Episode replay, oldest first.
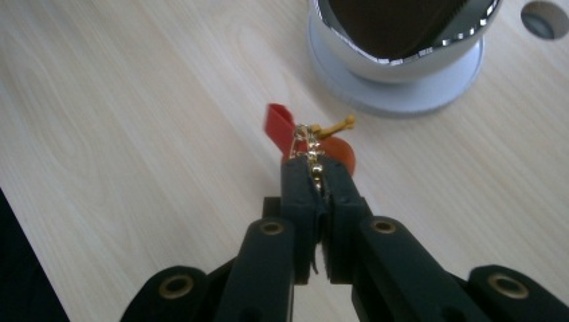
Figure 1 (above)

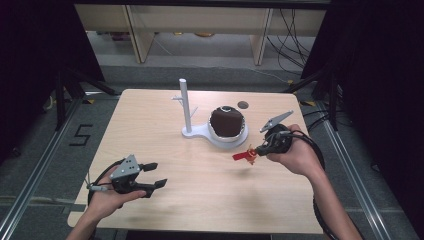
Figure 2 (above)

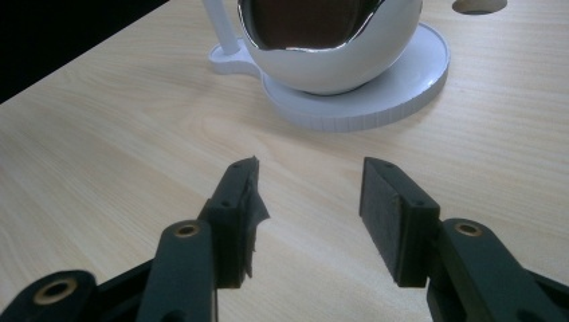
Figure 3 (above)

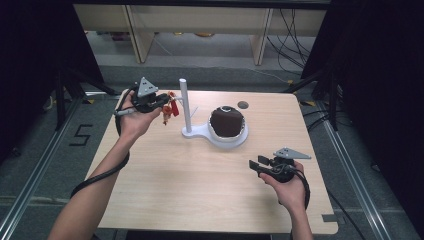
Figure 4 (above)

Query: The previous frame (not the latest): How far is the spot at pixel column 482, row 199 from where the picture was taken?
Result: around 16.8 cm
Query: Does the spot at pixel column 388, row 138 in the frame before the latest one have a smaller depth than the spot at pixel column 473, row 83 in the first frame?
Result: yep
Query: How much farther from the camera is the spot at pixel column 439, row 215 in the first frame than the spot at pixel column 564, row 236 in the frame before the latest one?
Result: 9.9 cm
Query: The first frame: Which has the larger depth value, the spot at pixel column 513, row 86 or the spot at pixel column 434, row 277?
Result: the spot at pixel column 513, row 86
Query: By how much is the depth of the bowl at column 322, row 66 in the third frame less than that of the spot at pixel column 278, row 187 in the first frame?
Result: 5.7 cm
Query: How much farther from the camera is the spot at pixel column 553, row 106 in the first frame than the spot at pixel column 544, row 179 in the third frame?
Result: 10.4 cm
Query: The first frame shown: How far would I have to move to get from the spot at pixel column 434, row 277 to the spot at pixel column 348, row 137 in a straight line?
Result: around 21.3 cm
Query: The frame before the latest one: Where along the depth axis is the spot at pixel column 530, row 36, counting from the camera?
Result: around 25.5 cm
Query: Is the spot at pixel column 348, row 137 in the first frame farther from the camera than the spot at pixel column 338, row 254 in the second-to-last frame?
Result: yep
